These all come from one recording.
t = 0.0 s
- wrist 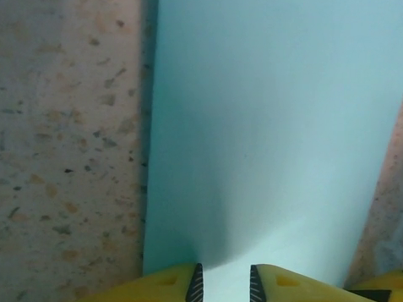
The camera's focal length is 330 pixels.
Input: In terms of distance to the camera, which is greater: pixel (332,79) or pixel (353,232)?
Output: Pixel (353,232)
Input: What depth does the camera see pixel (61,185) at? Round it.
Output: 7 cm
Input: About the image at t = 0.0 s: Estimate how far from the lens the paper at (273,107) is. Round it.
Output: 9 cm
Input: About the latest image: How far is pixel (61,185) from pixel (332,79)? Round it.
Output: 8 cm
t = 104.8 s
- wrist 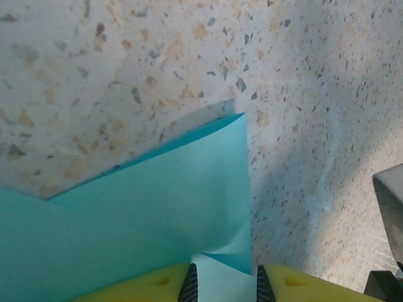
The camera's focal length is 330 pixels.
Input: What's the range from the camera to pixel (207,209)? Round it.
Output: 9 cm
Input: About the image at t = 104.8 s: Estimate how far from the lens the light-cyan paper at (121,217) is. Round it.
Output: 7 cm
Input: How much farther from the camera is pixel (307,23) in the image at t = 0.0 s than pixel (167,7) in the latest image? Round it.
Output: 2 cm
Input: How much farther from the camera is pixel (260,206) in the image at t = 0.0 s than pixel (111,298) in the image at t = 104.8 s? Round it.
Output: 3 cm
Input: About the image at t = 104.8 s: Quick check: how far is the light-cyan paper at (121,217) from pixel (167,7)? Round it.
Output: 5 cm
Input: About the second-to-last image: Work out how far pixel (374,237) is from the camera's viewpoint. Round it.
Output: 15 cm
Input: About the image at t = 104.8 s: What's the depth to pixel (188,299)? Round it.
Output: 8 cm
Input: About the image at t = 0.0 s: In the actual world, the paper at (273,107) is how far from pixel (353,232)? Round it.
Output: 8 cm
